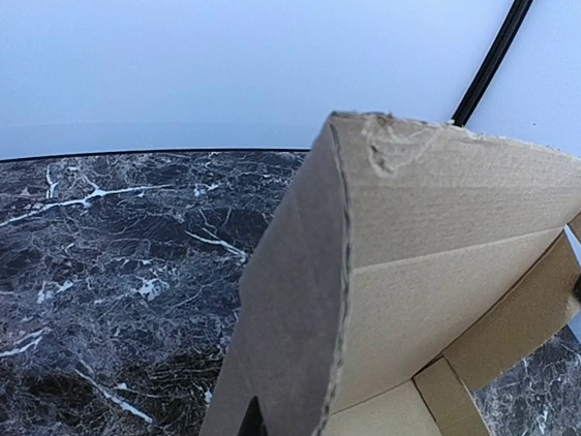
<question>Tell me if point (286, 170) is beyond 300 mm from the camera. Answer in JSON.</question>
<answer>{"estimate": true}</answer>
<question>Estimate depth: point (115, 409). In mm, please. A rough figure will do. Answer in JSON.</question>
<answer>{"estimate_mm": 247}</answer>
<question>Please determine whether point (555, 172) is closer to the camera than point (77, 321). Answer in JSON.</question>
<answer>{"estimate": true}</answer>
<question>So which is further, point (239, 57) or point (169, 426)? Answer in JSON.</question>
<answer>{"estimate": "point (239, 57)"}</answer>
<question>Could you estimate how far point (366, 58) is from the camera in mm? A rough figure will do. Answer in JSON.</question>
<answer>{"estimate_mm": 592}</answer>
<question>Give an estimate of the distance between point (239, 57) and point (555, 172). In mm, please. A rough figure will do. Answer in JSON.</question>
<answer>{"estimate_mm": 473}</answer>
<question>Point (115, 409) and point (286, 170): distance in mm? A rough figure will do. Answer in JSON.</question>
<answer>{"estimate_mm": 440}</answer>
